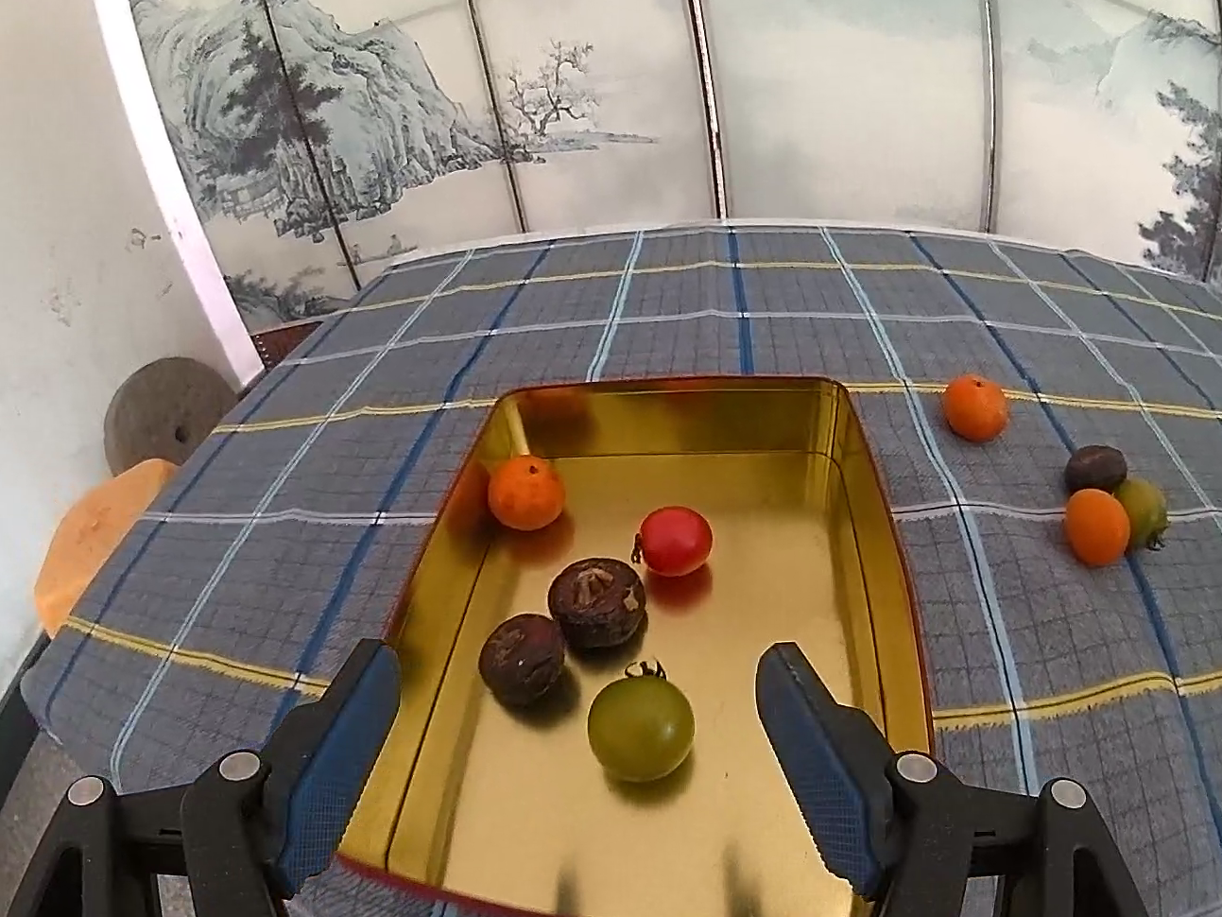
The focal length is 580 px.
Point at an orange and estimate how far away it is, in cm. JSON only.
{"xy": [527, 494], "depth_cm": 26.5}
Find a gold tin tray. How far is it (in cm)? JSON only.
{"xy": [486, 802], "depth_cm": 18.7}
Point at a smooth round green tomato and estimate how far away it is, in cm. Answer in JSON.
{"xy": [638, 717], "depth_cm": 17.1}
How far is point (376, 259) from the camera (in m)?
1.315
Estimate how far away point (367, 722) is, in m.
0.093
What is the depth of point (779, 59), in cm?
67.7
